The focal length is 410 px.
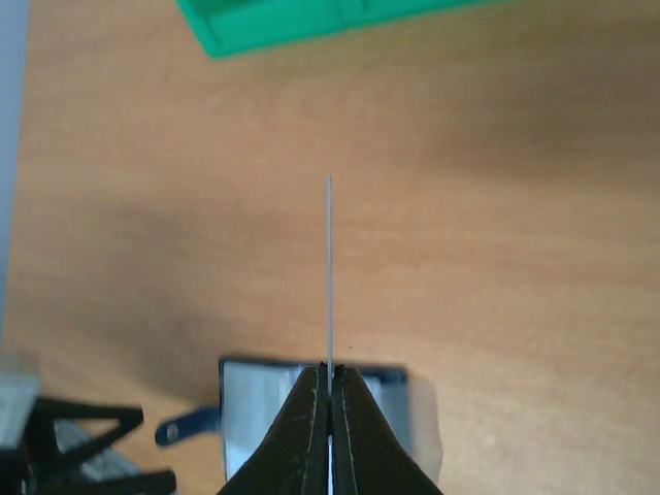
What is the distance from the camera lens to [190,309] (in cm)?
35.0

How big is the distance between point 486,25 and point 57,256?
498mm

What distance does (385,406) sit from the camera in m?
0.244

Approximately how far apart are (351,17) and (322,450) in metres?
0.242

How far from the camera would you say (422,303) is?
242 mm

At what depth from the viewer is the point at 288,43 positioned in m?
0.300

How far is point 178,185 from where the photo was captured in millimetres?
362

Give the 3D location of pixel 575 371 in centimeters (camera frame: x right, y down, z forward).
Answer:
(12.4, 6.3, 20.0)

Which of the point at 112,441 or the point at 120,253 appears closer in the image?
the point at 112,441

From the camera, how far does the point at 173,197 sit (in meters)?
0.365

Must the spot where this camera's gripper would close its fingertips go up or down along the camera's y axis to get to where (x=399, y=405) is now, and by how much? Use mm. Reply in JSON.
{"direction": "down", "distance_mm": 64}

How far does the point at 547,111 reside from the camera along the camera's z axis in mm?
209

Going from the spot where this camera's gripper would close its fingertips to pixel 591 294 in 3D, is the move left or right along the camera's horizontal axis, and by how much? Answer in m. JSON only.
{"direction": "right", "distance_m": 0.129}

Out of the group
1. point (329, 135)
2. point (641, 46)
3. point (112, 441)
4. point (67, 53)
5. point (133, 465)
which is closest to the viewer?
point (641, 46)

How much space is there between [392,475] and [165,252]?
35.4 centimetres

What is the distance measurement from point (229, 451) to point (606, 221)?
0.955ft

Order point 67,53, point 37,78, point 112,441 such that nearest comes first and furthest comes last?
1. point 112,441
2. point 67,53
3. point 37,78

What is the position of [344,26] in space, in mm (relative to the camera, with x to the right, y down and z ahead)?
(11, -133, 246)

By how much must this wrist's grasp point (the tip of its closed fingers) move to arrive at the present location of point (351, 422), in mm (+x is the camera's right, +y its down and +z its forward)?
(3, -4, -29)

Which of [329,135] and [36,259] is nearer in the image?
[329,135]

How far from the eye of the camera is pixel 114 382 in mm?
409

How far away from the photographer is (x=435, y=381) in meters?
0.237

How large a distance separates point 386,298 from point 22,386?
0.211 m

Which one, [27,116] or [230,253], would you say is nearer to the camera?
[230,253]

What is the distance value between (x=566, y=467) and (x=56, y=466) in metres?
0.326

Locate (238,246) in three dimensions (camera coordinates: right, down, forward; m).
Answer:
(-0.070, 0.002, 0.321)

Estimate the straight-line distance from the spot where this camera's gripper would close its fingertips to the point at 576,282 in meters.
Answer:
0.163
